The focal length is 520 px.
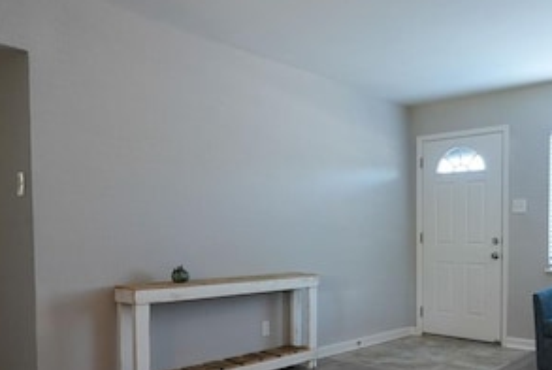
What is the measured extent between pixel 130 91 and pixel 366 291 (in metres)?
2.73

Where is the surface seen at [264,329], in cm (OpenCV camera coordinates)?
(-7, 118, 420)

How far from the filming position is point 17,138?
343cm

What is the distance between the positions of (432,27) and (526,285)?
254 centimetres

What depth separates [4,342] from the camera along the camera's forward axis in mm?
3530

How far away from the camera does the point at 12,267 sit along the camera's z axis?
3.46m

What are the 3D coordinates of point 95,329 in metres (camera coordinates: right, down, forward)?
(-1.06, 0.90, 3.39)

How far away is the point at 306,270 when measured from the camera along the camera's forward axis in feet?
14.9

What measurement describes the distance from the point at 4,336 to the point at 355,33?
9.73ft

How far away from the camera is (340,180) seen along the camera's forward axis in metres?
4.88

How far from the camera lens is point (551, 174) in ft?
14.3

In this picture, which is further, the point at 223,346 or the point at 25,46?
the point at 223,346

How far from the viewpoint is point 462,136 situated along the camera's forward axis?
5092 mm

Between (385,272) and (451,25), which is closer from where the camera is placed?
(451,25)

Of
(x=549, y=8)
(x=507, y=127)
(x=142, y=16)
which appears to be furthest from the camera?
(x=507, y=127)

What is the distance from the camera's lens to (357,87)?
5.05 metres

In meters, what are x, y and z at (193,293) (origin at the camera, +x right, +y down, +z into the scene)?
(-0.50, 0.71, 3.43)

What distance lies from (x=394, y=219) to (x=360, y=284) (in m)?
0.84

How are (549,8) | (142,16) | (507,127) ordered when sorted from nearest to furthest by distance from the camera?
(549,8)
(142,16)
(507,127)

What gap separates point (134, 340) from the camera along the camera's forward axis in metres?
3.25

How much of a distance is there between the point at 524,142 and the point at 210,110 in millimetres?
2803

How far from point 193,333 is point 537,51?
10.7 ft
